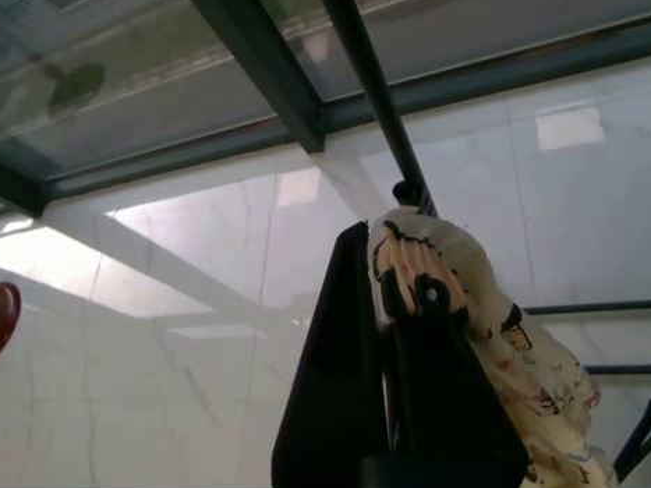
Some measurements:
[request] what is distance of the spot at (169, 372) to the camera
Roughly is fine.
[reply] 4 ft
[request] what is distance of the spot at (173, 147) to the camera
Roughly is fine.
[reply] 6 ft
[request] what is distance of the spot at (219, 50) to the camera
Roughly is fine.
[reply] 4 ft
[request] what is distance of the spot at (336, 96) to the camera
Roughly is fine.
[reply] 5 ft
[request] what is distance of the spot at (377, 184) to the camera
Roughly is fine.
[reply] 4 ft
